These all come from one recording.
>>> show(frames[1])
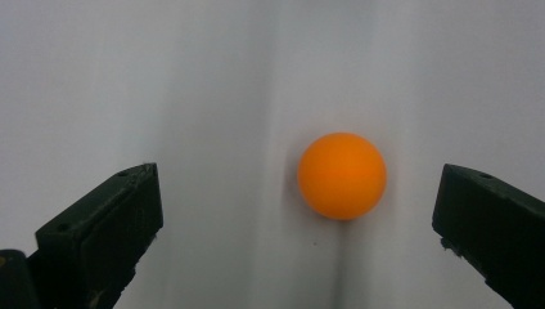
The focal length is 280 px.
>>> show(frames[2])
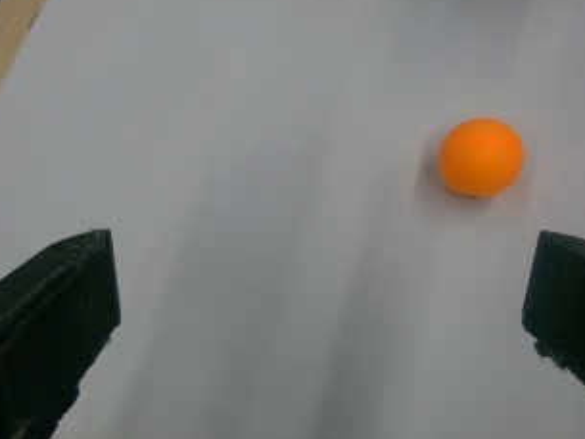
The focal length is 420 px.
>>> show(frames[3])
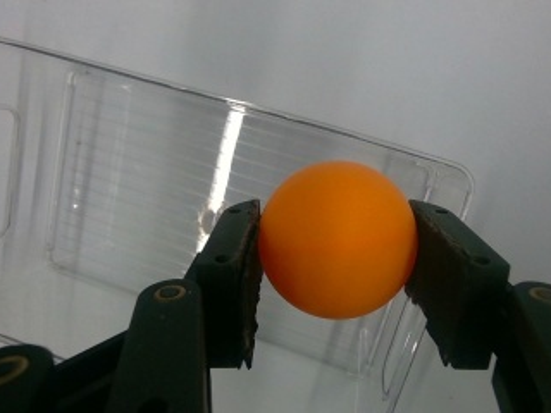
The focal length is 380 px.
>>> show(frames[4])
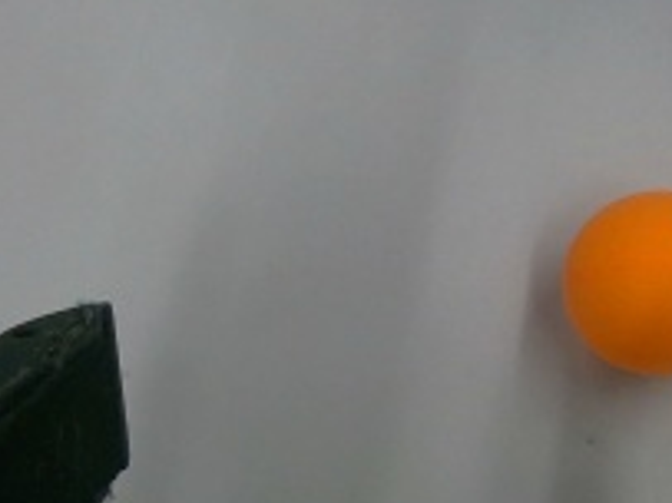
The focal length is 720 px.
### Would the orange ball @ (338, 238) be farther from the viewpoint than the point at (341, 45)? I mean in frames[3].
Nope

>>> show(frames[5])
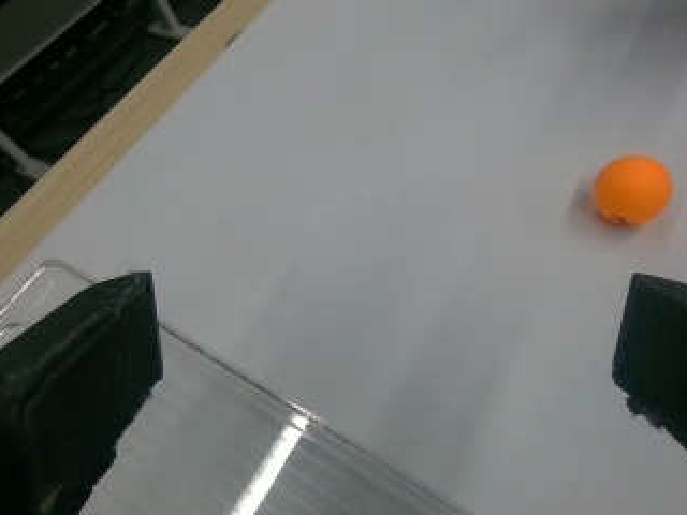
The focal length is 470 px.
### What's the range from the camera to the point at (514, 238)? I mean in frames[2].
21.8 centimetres

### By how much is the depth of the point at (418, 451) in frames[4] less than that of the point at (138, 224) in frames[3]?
10.0 centimetres

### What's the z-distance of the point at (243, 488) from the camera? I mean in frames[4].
19.1 centimetres

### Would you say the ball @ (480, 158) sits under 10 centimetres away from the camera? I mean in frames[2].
Nope

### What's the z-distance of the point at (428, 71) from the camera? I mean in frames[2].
26.0 centimetres

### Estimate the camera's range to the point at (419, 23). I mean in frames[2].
27.3 centimetres

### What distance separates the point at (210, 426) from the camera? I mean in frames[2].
22.4 centimetres

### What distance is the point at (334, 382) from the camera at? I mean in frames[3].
26.2 centimetres

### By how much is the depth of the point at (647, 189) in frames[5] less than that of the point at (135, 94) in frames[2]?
6.1 centimetres

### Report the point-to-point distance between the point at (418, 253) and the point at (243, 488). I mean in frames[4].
7.8 centimetres

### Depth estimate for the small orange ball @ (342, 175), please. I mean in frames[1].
11.7 centimetres

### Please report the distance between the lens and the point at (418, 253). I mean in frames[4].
19.4 centimetres

